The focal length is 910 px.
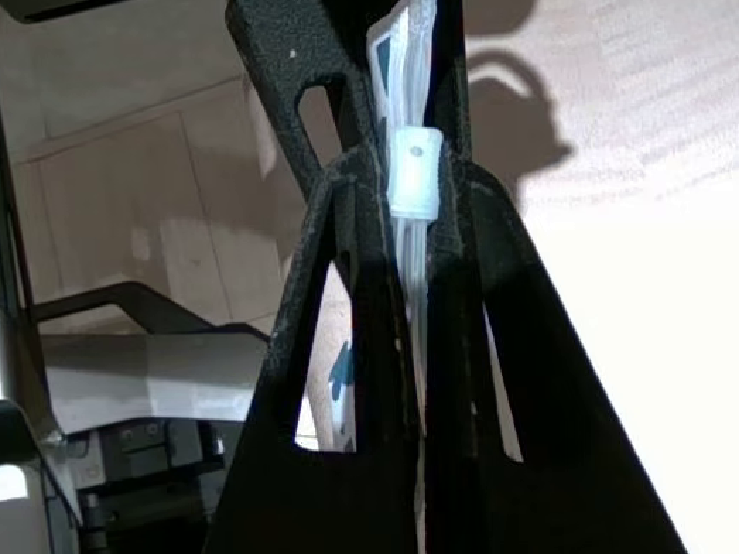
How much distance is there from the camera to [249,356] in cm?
86.2

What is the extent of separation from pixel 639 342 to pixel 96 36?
114.6 cm

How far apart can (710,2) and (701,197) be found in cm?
7.4

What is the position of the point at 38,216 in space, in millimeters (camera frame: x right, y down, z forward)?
(-449, -83, 1216)

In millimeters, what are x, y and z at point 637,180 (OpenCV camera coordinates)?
(91, -34, 313)

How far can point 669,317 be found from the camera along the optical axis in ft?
0.990

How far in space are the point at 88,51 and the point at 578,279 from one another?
1.122 metres

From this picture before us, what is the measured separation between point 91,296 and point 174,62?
1.493 ft

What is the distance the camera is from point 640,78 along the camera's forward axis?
0.321 m

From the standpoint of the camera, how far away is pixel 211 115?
121.2cm

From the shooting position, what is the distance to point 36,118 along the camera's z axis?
4.120ft

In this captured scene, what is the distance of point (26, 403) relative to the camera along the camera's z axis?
47.7 centimetres

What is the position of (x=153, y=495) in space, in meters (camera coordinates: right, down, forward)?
(-0.208, 0.208, 0.884)

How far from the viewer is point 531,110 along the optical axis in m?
0.324

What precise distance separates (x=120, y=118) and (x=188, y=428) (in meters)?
0.546

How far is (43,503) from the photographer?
0.475 meters

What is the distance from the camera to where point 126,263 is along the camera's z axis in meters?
1.174

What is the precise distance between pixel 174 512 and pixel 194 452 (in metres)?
0.057
